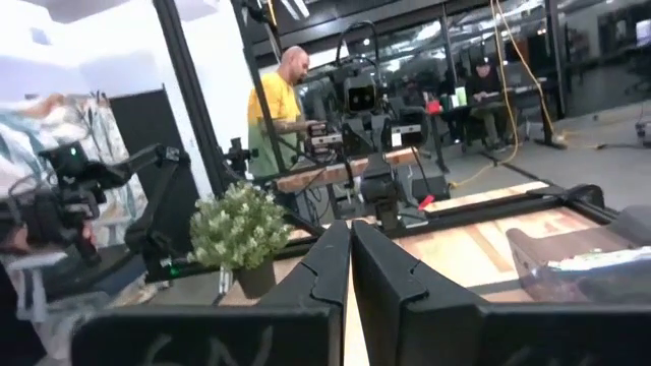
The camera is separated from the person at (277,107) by 2125 millimeters.
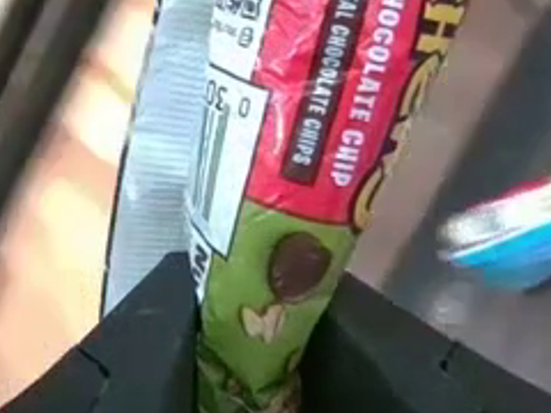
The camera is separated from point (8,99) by 442 millimeters.
